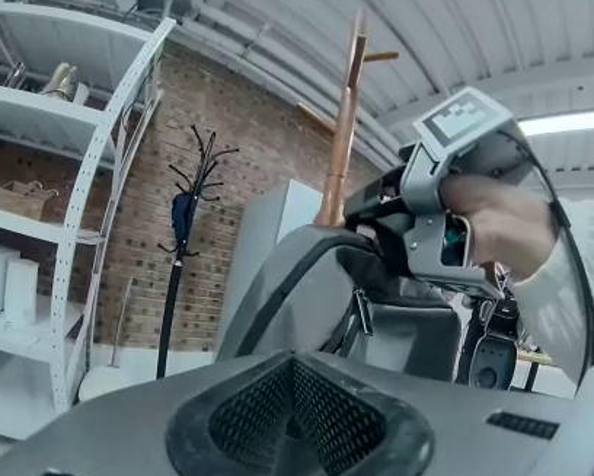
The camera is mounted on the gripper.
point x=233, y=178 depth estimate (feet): 5
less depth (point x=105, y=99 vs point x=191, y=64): point x=105, y=99
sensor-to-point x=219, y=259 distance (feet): 5
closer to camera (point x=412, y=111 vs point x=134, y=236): point x=134, y=236
